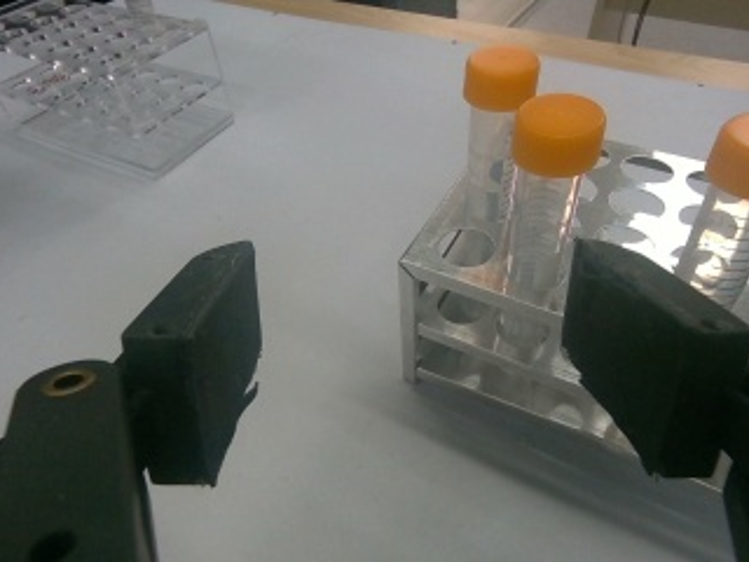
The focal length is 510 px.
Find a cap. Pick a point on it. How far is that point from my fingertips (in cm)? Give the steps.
Where the fingertips would meet: pixel (416, 310), depth ≈ 11.2 cm
Cap: pixel (560, 120), depth ≈ 11.7 cm
Ahead = object depth - fingertip depth = 11.7 - 11.2 = 0.5 cm
Right of the fingertips ≈ 3.4 cm
Down from the fingertips ≈ -4.4 cm
Straight-line distance = √(ahead² + right² + down²) = √(0.5² + 3.4² + (-4.4)²) = 5.6 cm
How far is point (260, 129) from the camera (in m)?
0.368
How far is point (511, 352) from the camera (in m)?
0.179
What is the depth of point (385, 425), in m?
0.208
